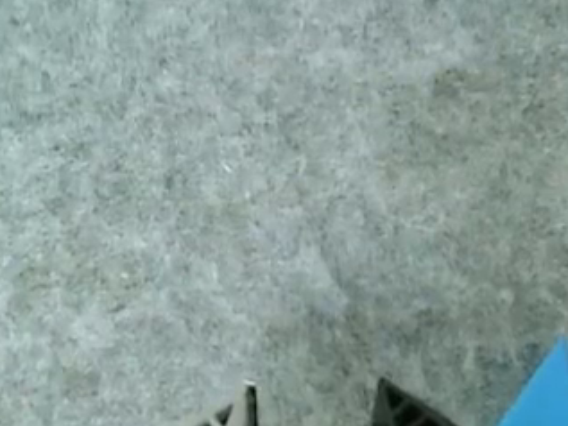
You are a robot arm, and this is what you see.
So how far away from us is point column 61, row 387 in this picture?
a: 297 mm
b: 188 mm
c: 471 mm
b
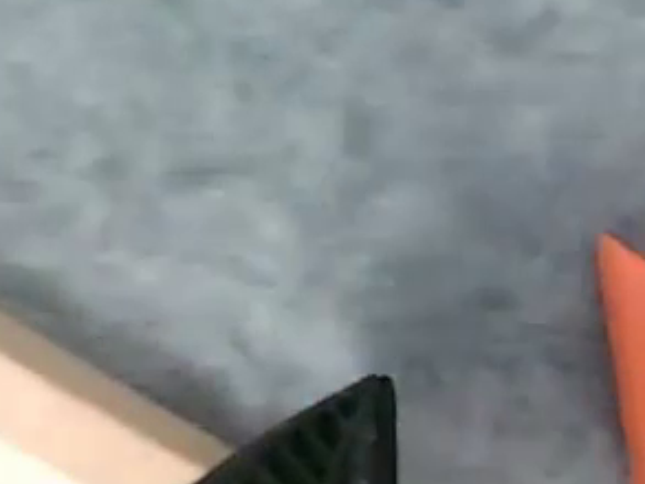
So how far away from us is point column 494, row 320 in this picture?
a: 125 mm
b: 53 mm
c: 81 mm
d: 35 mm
a
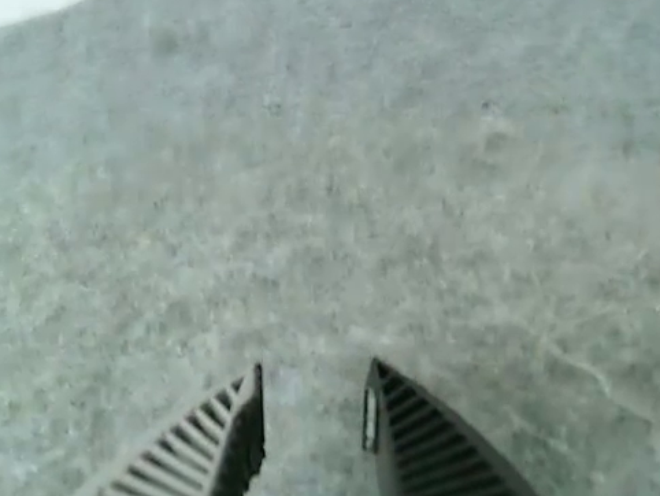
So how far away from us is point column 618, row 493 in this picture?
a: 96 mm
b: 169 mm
b
